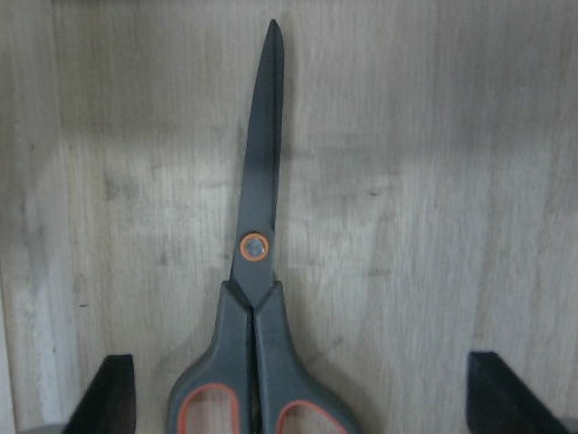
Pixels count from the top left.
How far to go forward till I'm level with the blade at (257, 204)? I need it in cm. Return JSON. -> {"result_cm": 4.5}
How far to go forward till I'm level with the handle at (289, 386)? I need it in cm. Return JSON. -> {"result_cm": 4.5}
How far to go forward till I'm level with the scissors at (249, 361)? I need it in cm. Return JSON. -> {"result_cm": 4.5}
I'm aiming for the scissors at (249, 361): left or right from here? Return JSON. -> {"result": "left"}
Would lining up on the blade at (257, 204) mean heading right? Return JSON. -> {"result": false}
